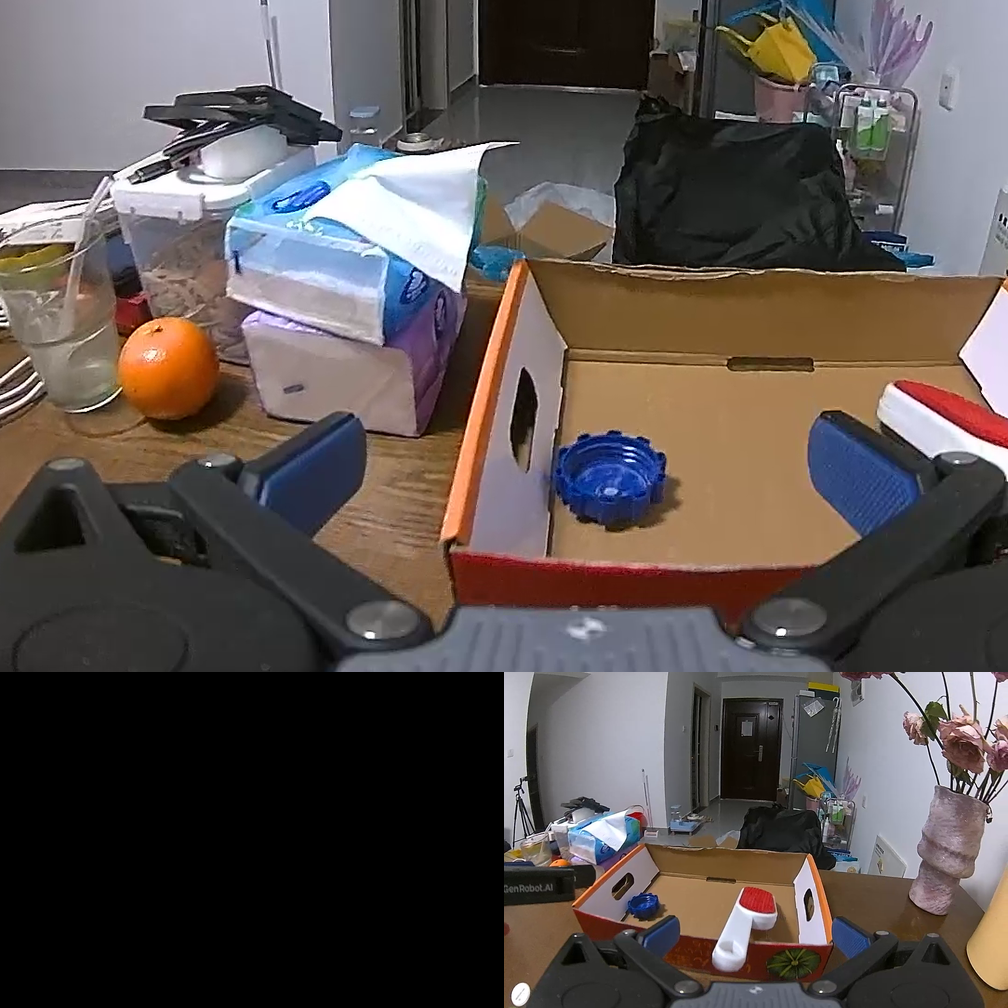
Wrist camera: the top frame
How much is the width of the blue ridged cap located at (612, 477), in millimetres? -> 53 millimetres
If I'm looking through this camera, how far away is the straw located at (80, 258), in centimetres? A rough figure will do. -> 33 centimetres
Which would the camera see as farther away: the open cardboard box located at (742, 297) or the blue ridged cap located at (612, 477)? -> the open cardboard box
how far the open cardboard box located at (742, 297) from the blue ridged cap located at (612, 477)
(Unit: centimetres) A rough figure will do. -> 15 centimetres
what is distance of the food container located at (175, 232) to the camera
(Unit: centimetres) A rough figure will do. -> 37 centimetres
